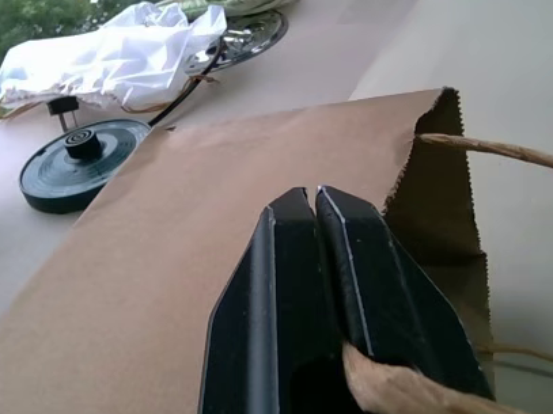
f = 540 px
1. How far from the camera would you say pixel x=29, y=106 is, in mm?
Around 584 millimetres
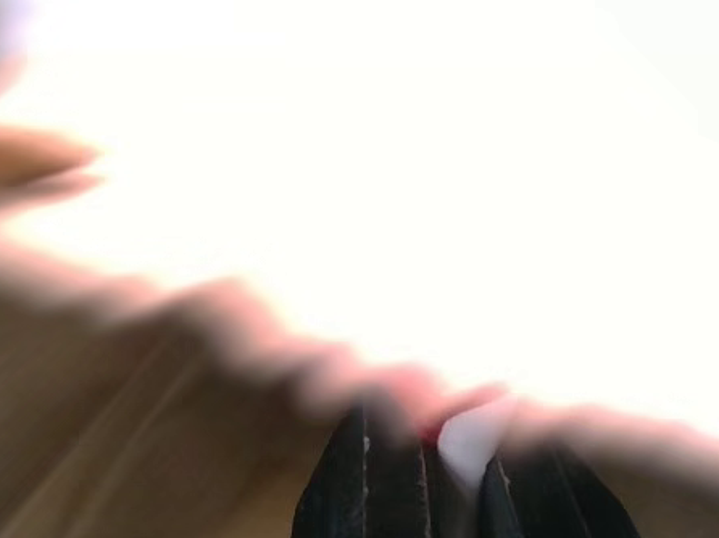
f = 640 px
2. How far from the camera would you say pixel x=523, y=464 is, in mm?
Around 73 millimetres
